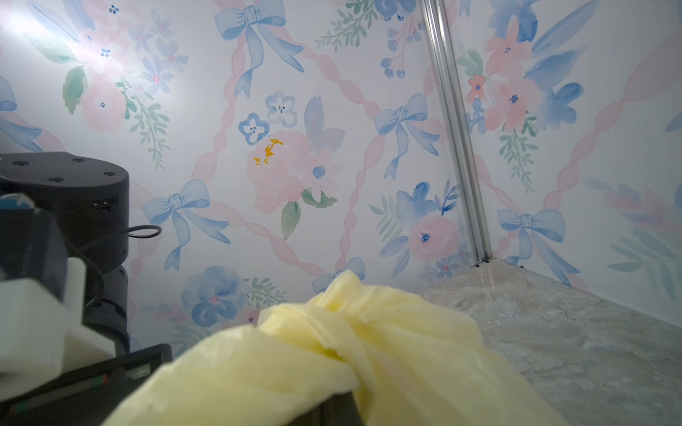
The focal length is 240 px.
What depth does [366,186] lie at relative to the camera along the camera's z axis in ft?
1.929

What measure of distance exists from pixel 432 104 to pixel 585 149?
0.305 meters

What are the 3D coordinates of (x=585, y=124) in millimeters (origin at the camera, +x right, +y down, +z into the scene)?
(403, -129, 369)

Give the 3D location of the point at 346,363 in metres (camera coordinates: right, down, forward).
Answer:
(0.006, 0.043, 0.074)

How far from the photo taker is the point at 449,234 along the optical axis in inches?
25.32

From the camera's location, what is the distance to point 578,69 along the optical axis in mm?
360

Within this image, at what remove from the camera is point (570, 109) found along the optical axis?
1.253ft

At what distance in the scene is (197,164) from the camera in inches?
20.03

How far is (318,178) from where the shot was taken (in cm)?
56.2

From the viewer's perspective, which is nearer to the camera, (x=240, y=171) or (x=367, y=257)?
(x=240, y=171)

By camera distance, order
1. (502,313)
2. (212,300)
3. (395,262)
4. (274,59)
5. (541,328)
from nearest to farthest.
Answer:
1. (541,328)
2. (502,313)
3. (274,59)
4. (212,300)
5. (395,262)

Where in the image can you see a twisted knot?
(346, 328)

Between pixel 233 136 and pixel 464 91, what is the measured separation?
1.762 feet

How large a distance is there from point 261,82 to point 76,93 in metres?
0.351

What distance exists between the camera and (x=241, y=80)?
0.498m

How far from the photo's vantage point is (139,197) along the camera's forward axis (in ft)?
1.645

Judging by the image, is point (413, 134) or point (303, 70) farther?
point (413, 134)

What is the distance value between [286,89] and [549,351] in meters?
0.624
